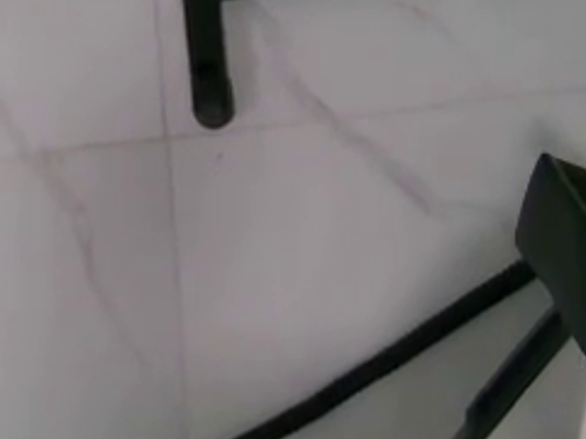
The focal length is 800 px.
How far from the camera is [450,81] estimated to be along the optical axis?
79.9 cm

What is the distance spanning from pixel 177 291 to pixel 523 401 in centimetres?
35.7

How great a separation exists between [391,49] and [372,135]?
0.290 feet

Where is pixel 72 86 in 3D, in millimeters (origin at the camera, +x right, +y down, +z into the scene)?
(-231, -139, 806)

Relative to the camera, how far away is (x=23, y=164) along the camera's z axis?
793mm

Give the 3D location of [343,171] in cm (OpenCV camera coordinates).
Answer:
(4.4, -4.5, 78.7)

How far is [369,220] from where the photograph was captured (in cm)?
78.0

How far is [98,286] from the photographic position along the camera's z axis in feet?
2.54

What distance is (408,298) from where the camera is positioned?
0.77 meters

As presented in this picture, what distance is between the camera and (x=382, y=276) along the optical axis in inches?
30.38

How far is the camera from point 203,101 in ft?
2.52

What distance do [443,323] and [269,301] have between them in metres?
0.16

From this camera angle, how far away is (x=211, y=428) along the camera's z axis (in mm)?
751

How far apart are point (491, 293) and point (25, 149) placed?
476mm

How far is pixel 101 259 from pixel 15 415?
0.18 m

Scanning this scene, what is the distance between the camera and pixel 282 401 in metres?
0.76

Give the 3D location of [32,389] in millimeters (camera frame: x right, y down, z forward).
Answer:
(-257, 169, 758)

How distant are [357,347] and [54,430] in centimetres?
30.2
